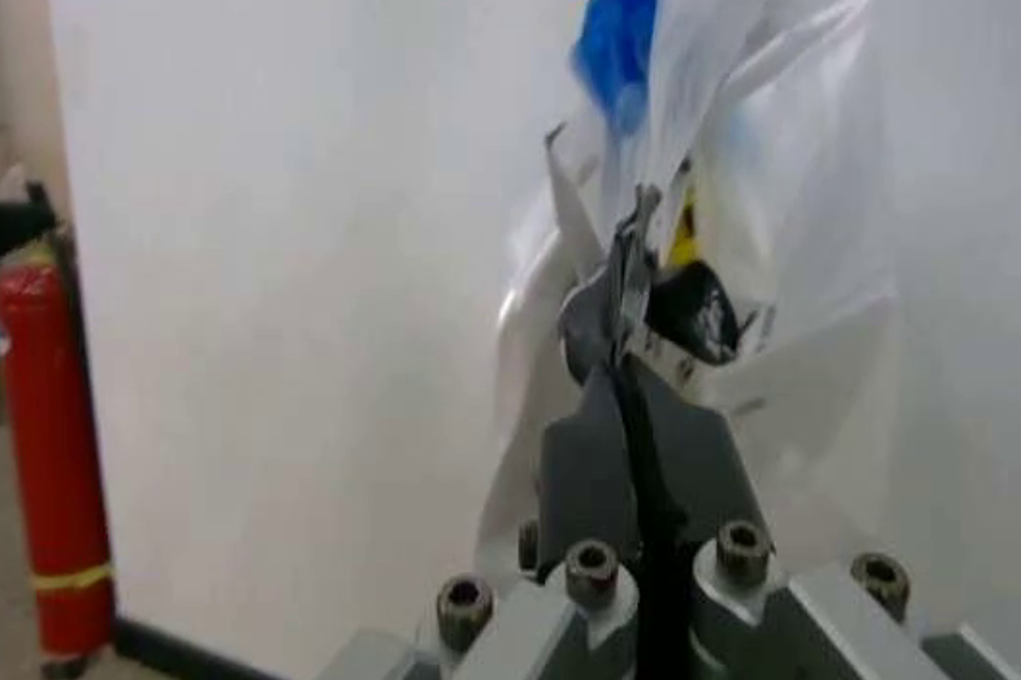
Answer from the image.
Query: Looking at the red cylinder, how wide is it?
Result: about 105 mm
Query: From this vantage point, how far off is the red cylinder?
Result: about 834 mm
